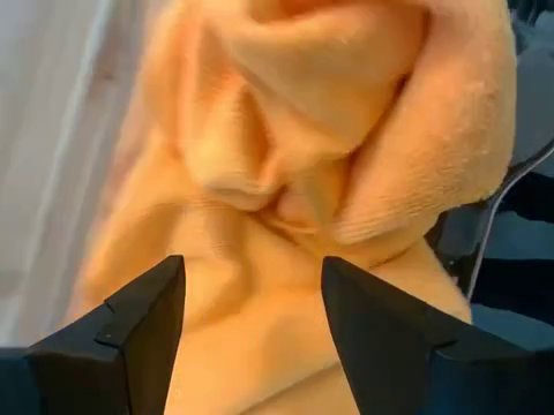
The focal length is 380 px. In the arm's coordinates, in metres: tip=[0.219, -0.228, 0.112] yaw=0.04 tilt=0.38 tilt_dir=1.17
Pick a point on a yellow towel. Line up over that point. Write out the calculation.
Yellow towel: at (330, 103)
Going straight down, the gripper lands at: (231, 257)
Error right in the picture ≈ 0.022 m
Error up in the picture ≈ 0.051 m
Picture right, in the arm's axes = (cos(yaw), sin(yaw)) = (cos(0.04), sin(0.04)) = (0.999, 0.040)
Picture up, in the arm's axes = (-sin(yaw), cos(yaw)) = (-0.040, 0.999)
Move = error right × picture right + error up × picture up = 0.022 × (0.999, 0.040) + 0.051 × (-0.040, 0.999) = (0.020, 0.052) m
Target = tip + move = (0.219, -0.228) + (0.020, 0.052) = (0.239, -0.176) m
Distance to move = √(0.020² + 0.052²) = 0.056 m
Already lined up (within 0.02 m)? 0.056 ≥ 0.02, so no
